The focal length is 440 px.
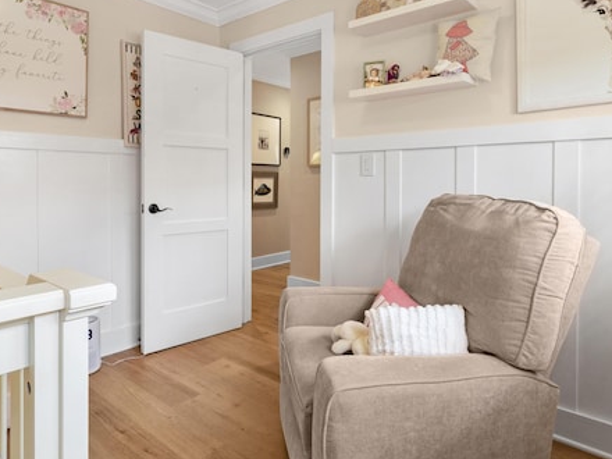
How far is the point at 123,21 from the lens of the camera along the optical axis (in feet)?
8.54

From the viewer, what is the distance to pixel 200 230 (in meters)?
2.88

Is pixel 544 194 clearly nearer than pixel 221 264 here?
Yes

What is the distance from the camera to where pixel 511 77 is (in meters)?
2.02

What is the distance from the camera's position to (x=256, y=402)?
83.5 inches

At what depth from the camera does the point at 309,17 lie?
106 inches

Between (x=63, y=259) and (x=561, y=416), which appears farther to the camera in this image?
(x=63, y=259)

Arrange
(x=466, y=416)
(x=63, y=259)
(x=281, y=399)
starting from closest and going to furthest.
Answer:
(x=466, y=416) → (x=281, y=399) → (x=63, y=259)

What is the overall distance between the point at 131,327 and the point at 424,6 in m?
2.44

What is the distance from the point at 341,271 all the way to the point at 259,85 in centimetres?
344

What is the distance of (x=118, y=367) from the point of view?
245 centimetres

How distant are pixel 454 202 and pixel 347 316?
62 cm

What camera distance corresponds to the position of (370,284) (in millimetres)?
2498

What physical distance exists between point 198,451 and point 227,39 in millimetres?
2701

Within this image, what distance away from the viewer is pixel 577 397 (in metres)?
1.93

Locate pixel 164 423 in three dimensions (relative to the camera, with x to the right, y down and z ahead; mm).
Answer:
(-619, 844, 1907)

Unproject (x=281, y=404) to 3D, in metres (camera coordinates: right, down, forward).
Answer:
(-0.10, 0.67, 1.72)

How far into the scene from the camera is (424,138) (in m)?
2.25

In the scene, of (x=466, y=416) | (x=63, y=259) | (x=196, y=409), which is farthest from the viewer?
(x=63, y=259)

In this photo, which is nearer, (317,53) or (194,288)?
(194,288)

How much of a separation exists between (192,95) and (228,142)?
16.1 inches

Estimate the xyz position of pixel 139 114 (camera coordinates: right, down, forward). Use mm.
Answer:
(-1066, -734, 2712)

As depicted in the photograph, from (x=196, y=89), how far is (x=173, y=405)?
1.89 meters
